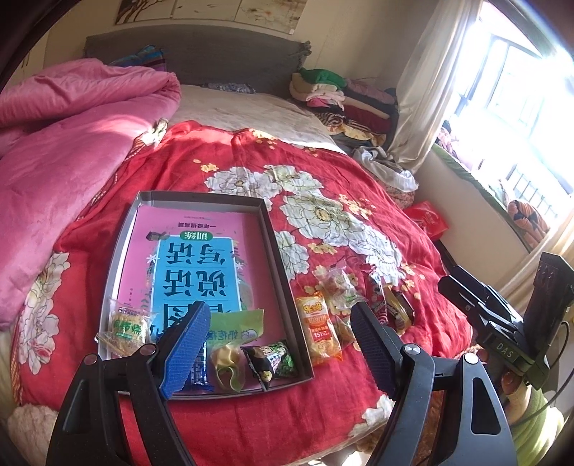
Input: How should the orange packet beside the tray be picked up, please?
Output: Please grip it gently so that the wrapper and its contents aren't crushed.
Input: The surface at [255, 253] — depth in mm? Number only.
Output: 334
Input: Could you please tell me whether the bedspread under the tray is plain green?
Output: No, it's red with flowers.
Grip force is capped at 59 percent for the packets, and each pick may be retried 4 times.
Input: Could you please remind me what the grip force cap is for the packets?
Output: The grip force for the packets is capped at 59 percent.
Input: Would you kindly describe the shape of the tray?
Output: The tray is rectangular, with a shallow raised rim.
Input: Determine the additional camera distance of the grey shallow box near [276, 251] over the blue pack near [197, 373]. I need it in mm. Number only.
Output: 137
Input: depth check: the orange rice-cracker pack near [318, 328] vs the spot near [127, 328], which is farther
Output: orange rice-cracker pack
